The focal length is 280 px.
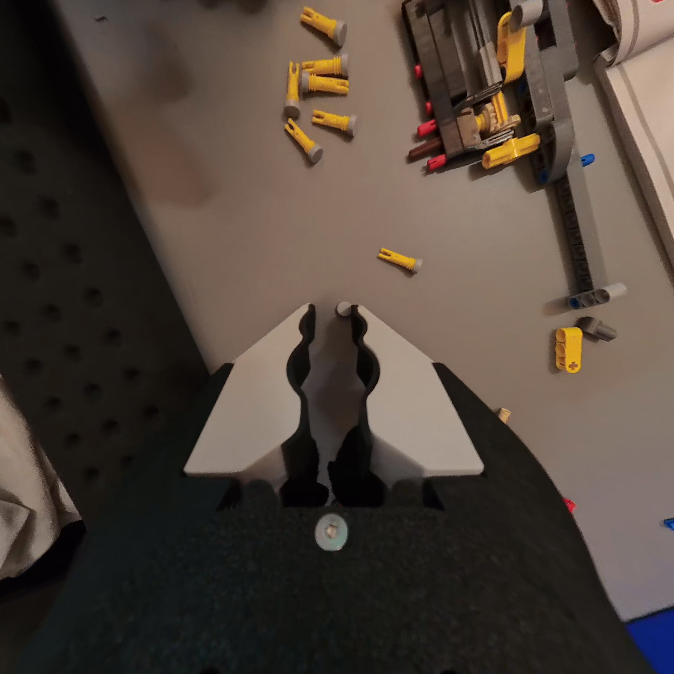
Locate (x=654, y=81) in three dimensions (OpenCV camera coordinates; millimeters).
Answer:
(143, -115, 128)

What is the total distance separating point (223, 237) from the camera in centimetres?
15.1

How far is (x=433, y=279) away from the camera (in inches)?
5.94

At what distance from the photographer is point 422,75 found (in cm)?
13.0

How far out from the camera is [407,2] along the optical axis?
124 mm

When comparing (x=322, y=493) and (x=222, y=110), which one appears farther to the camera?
(x=322, y=493)

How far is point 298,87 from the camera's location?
0.135m

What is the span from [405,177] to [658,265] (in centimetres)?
13.7

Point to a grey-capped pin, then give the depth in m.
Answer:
[343, 309], 0.153 m

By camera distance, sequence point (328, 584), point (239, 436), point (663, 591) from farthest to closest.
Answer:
point (663, 591) > point (239, 436) > point (328, 584)

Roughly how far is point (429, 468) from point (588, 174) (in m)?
0.169

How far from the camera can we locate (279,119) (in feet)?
0.461

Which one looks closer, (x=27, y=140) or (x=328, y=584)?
(x=328, y=584)

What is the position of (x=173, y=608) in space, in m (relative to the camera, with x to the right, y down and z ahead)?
(-0.024, 0.040, 0.041)

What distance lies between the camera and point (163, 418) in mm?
147

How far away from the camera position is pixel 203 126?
14.2 cm

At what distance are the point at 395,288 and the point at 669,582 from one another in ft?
0.816

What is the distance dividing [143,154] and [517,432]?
0.830 ft
